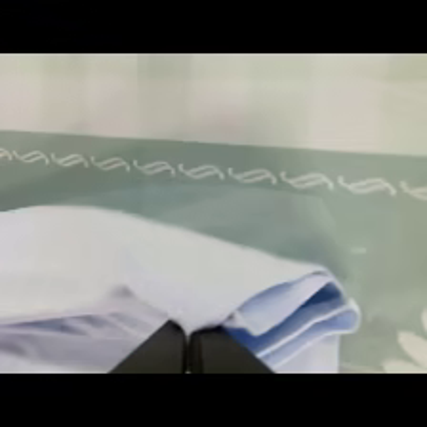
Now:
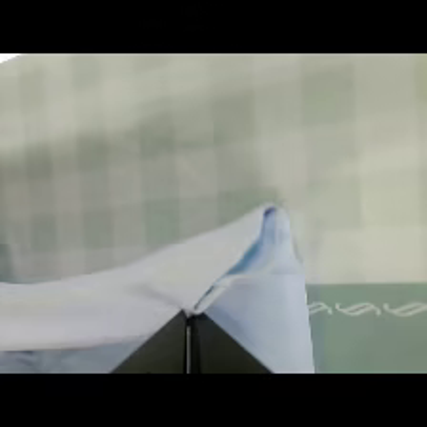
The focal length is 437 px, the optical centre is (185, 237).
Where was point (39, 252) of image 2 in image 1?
out of view
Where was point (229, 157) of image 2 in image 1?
out of view
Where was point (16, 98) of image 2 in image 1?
out of view
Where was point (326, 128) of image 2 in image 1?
out of view
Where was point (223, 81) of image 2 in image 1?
out of view
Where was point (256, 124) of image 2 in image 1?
out of view
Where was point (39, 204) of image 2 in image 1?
out of view
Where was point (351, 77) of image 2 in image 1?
out of view
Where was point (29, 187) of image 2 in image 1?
out of view
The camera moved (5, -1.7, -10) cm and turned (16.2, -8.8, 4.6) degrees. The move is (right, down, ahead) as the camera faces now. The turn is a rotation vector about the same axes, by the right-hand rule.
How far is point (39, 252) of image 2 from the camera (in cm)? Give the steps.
Match in image 1: out of view, so can't triangulate
Depth ≈ 48.5 cm
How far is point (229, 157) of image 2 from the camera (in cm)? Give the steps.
Match in image 1: out of view, so can't triangulate
Depth ≈ 37.4 cm
